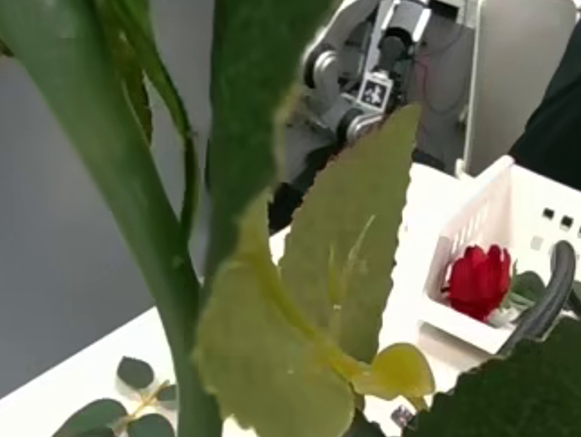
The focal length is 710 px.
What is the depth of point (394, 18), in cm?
200.9
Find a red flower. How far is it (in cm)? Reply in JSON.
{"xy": [475, 280], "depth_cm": 74.6}
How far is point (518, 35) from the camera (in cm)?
130.9
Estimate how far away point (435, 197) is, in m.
1.04
